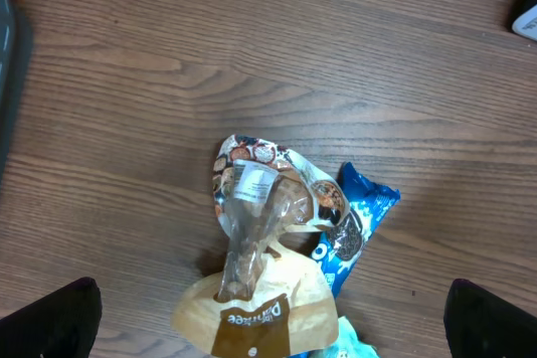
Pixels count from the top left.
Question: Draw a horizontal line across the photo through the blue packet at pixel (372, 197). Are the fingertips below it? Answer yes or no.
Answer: Yes.

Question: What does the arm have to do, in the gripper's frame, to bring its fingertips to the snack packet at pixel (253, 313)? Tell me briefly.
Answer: Shift 12mm to the left, 161mm down and 139mm forward.

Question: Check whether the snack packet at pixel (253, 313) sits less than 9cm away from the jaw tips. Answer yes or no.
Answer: no

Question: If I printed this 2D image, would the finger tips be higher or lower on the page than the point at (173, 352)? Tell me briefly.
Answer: In the 2D image, the finger tips appear higher than the point at (173, 352).

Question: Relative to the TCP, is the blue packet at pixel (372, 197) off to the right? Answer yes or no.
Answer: yes

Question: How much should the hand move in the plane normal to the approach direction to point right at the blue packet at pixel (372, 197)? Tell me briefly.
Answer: The gripper should go 96mm to the right and 72mm down.

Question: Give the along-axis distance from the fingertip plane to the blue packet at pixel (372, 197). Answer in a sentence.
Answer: The forward offset of the blue packet at pixel (372, 197) from the gripper's fingertips along the gripper's pointing direction is 192mm.

